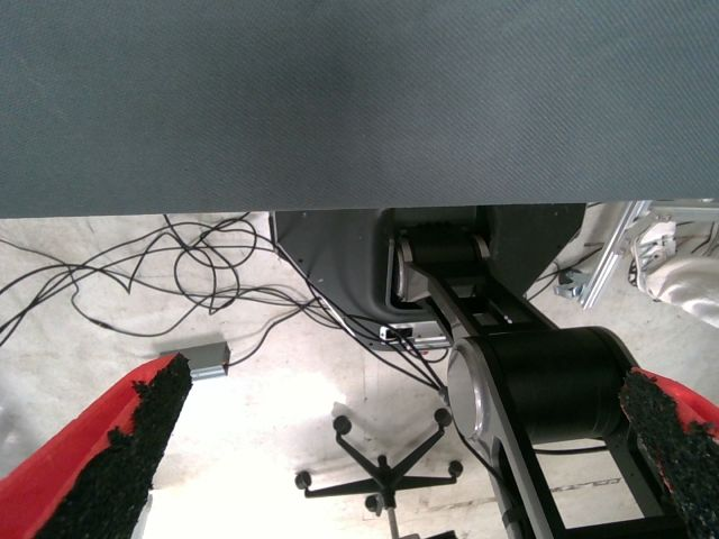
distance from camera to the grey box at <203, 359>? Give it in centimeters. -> 125.1 cm
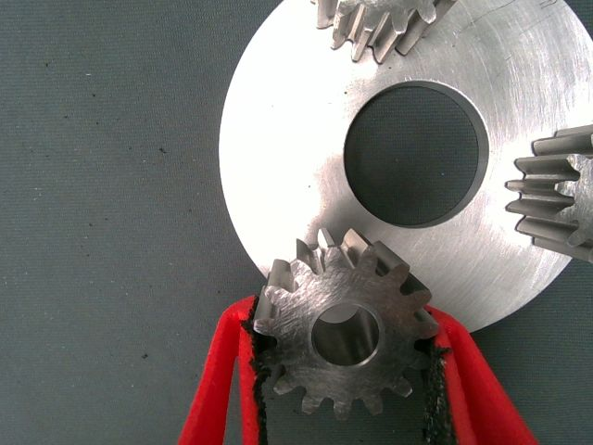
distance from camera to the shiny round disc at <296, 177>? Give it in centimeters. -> 12.4 cm
